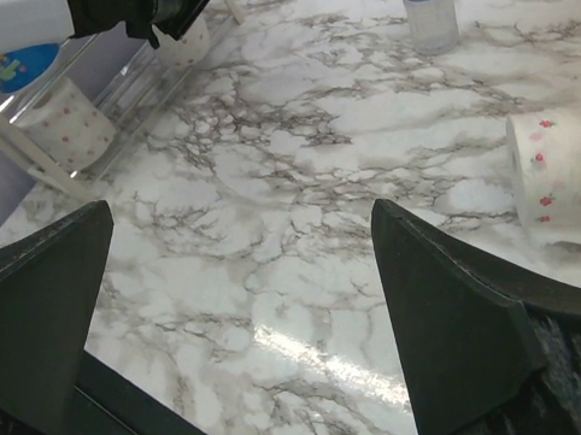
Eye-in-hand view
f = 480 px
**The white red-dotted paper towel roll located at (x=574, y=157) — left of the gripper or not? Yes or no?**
no

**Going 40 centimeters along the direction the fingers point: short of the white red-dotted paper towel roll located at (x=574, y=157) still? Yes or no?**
no

